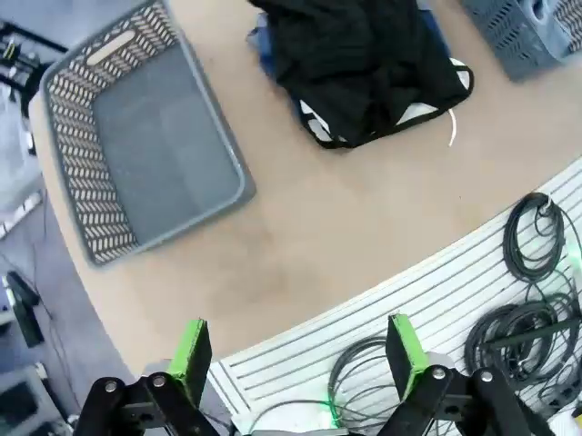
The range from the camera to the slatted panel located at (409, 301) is 58.0 cm.
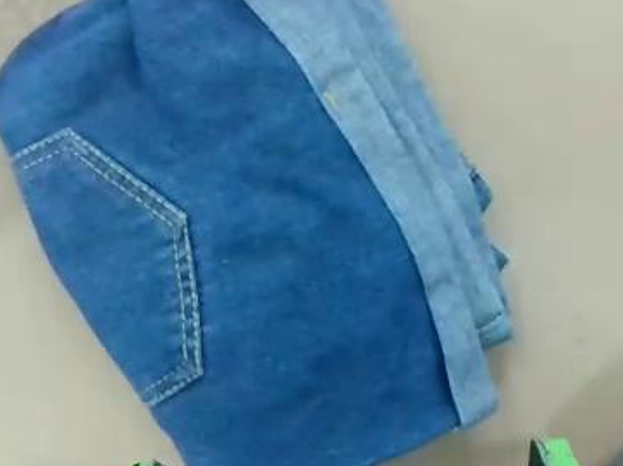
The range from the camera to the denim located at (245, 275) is 26.5 cm.
